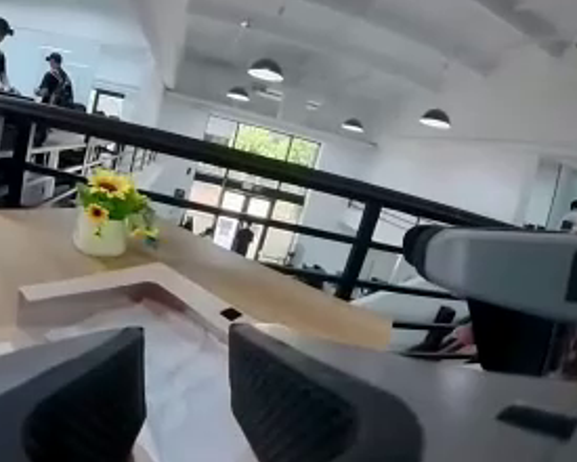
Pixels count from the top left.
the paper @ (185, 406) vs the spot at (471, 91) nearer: the paper @ (185, 406)
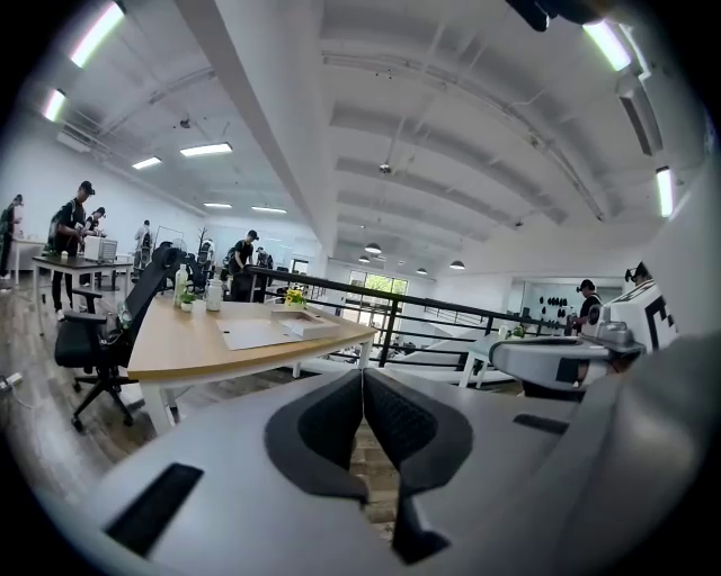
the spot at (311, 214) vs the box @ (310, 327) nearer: the box @ (310, 327)
